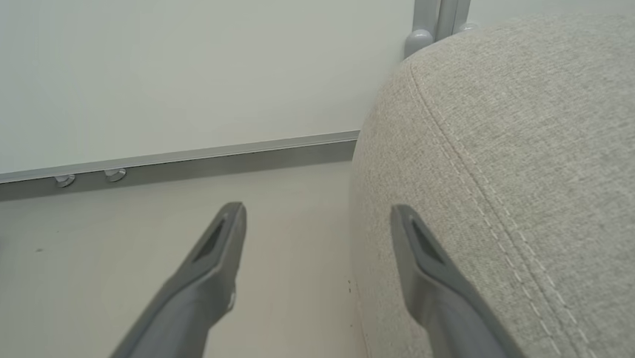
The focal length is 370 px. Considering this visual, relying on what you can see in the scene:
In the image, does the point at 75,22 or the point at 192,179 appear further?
the point at 192,179

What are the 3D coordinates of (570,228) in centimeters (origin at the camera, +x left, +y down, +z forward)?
(-9.0, 1.8, 12.9)

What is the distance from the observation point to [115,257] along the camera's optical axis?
579 millimetres

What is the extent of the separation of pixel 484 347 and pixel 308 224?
54.8 cm

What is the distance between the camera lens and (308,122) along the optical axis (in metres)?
0.62

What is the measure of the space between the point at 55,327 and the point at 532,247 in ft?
2.00

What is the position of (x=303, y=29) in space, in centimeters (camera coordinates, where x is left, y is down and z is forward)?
(1.9, -20.9, 52.7)

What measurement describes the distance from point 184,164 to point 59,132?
0.23m

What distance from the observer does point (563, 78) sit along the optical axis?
0.18 metres

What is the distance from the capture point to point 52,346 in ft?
1.52

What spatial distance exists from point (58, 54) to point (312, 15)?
0.37m

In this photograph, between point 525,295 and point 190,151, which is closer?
point 525,295

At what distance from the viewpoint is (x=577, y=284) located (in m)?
0.12

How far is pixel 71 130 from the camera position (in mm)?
595

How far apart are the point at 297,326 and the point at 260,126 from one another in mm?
330

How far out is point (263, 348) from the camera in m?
0.45

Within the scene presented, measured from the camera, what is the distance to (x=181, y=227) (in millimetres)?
622

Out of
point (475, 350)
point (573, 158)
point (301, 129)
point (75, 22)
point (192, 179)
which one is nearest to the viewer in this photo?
point (475, 350)

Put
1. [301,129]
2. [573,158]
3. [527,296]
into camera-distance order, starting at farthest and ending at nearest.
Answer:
[301,129] → [573,158] → [527,296]

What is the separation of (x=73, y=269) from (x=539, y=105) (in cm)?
66.4

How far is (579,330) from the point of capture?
0.11 metres

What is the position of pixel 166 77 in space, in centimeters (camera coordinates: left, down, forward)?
(22.7, -15.3, 55.4)

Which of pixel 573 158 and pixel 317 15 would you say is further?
pixel 317 15
